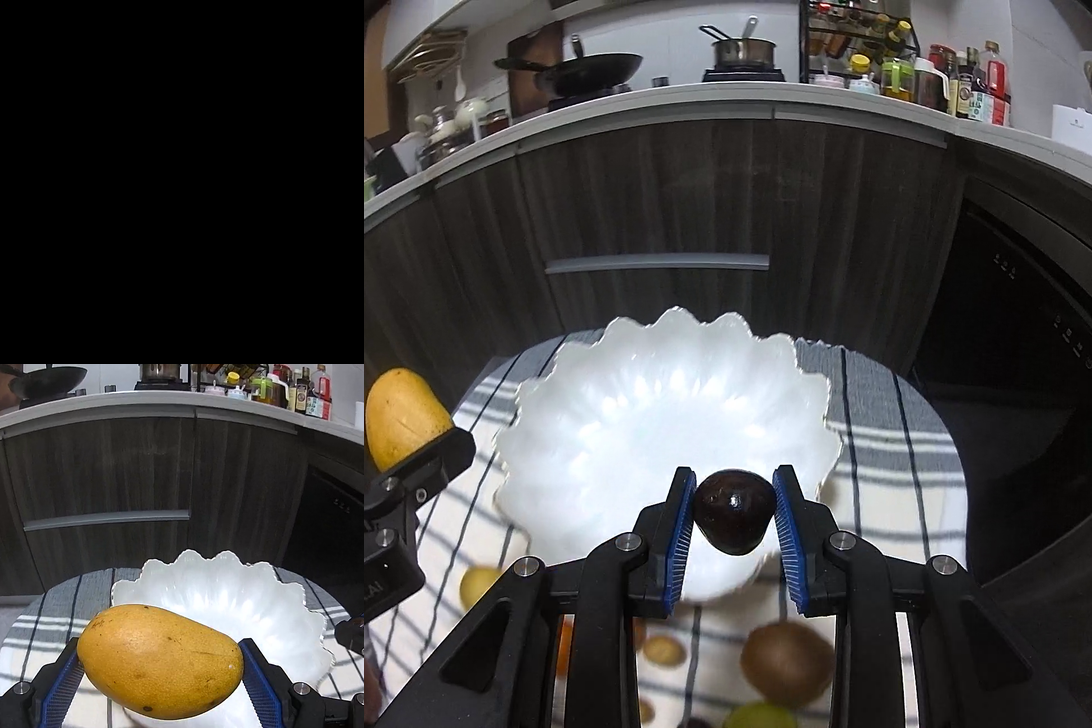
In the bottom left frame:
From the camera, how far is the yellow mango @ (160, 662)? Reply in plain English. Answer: Roughly 0.086 m.
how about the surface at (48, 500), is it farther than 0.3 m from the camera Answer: yes
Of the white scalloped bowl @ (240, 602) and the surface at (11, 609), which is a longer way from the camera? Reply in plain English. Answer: The surface at (11, 609) is further.
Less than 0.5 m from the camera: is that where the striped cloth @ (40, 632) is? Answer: yes
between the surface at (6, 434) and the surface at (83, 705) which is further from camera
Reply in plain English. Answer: The surface at (6, 434) is deeper.
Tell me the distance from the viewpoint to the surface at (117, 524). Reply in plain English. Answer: About 0.766 m from the camera.
